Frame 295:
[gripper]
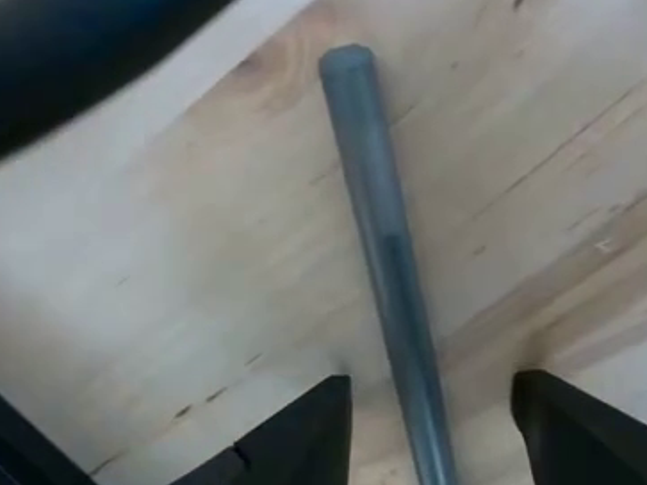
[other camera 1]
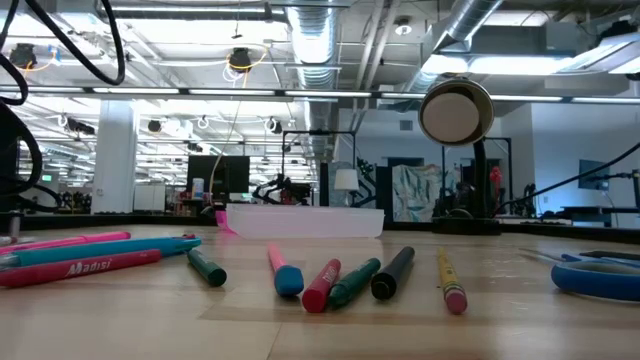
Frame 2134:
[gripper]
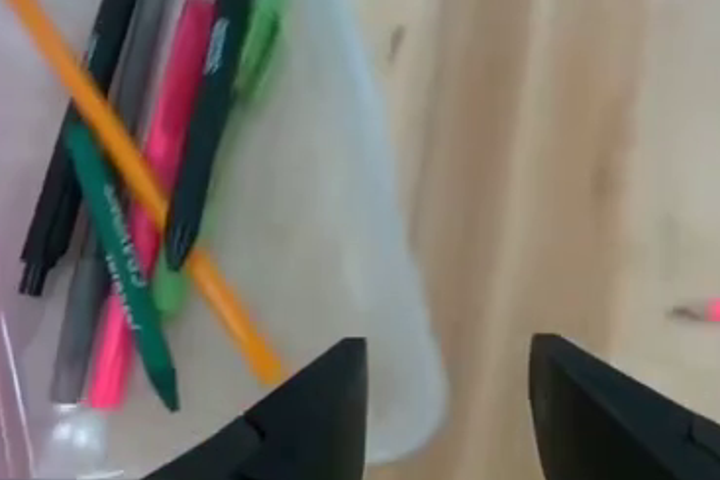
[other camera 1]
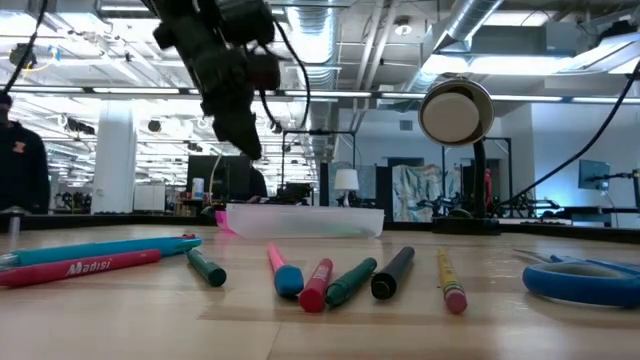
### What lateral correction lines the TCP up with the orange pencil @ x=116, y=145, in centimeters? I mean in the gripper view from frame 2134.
left: 9.3 centimeters

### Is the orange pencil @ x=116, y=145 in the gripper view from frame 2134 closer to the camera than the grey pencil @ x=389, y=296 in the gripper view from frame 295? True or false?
false

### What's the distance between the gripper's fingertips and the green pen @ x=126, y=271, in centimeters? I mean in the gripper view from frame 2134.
11.6 centimeters

